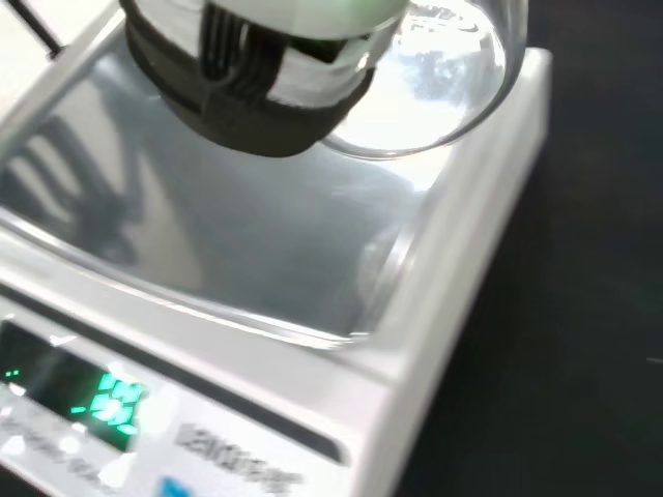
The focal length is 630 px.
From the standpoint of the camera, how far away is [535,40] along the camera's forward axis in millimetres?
336

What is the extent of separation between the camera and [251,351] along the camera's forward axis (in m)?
0.212

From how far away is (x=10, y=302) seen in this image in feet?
0.808

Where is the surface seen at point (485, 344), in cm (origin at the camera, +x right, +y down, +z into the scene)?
(6.0, 3.8, 25.4)

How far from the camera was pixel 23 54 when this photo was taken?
0.403 meters

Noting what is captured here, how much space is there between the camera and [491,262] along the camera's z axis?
273 mm

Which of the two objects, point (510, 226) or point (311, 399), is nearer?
point (311, 399)

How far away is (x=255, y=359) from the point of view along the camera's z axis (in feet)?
0.689

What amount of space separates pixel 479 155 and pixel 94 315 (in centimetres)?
15.0

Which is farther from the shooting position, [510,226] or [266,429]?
[510,226]

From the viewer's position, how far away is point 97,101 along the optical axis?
0.278 metres

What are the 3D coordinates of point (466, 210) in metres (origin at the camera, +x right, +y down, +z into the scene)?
(0.046, -0.014, 0.220)

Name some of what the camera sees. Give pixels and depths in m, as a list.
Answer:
- pan [227,227]: 0.249 m

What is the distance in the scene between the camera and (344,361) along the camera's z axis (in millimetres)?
204

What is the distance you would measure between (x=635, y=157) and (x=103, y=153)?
233 mm

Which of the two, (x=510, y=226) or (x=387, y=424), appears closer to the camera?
(x=387, y=424)

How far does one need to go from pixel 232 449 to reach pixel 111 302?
2.76 inches

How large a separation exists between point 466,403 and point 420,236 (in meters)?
0.073
